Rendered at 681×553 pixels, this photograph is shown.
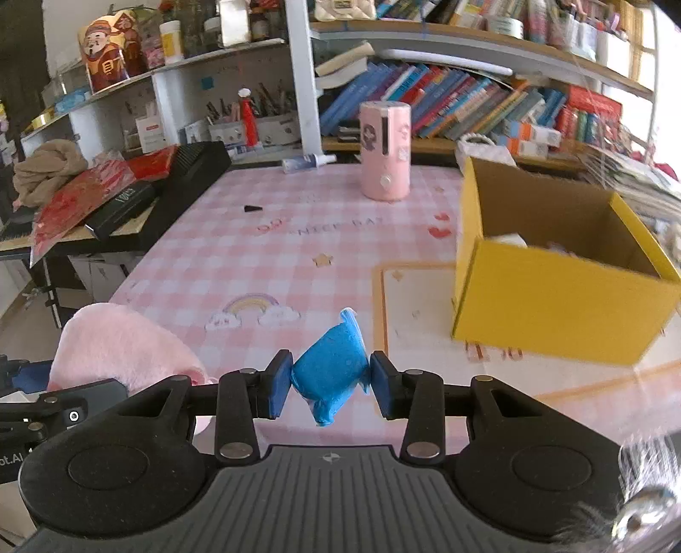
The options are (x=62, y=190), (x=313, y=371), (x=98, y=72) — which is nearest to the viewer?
(x=313, y=371)

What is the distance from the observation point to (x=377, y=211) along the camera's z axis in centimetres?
49.7

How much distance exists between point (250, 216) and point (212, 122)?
1.735 feet

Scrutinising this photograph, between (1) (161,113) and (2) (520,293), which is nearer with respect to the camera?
(2) (520,293)

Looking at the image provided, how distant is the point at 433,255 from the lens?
0.398 meters

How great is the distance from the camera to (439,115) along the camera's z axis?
2.136ft

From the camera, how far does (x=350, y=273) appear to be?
0.382 metres

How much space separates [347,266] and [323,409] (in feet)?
0.920

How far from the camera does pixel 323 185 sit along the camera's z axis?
595mm

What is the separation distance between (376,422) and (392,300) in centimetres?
14.3

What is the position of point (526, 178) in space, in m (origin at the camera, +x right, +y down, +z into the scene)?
(0.255, -0.134, 0.336)

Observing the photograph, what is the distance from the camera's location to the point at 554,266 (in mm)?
204

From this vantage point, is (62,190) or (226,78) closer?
(62,190)

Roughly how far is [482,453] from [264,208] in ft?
1.741

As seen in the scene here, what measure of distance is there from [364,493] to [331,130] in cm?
77.4

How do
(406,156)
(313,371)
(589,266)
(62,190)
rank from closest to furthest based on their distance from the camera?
1. (313,371)
2. (589,266)
3. (406,156)
4. (62,190)

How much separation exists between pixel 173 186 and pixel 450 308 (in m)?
0.568

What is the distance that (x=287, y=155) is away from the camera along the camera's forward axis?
30.27 inches

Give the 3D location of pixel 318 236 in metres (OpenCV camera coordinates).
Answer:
(-0.014, -0.066, 0.452)

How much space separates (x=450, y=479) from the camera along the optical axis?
0.048 metres

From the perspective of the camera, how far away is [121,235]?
51.5 centimetres

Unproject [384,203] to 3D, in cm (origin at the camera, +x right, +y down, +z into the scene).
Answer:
(9.5, -13.3, 51.9)

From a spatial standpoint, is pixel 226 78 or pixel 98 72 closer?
pixel 98 72
